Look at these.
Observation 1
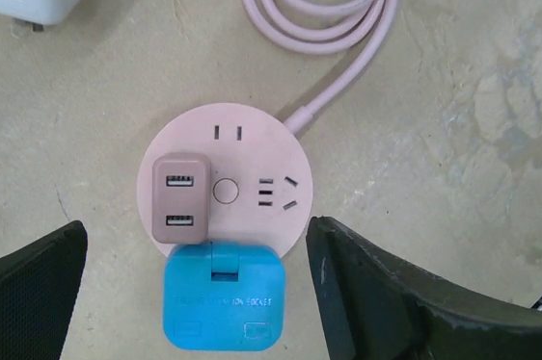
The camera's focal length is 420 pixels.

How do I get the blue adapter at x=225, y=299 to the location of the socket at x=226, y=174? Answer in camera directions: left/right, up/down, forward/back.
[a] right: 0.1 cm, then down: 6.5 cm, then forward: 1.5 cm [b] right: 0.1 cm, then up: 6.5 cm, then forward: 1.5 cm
[b] right: 0.1 cm, then up: 6.5 cm, then forward: 1.5 cm
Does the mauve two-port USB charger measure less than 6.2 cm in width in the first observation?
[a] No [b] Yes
[b] Yes
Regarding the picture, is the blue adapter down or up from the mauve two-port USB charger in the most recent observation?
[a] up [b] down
[b] down
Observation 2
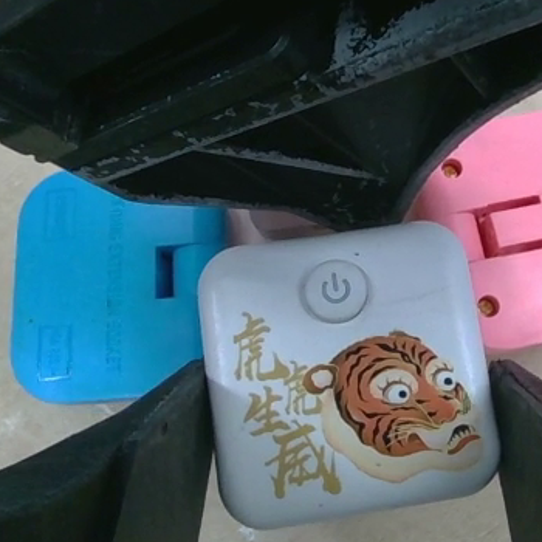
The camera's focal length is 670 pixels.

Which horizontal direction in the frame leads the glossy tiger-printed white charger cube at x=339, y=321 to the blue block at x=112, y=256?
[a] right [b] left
[b] left
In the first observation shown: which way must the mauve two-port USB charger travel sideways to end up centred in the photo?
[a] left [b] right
[b] right
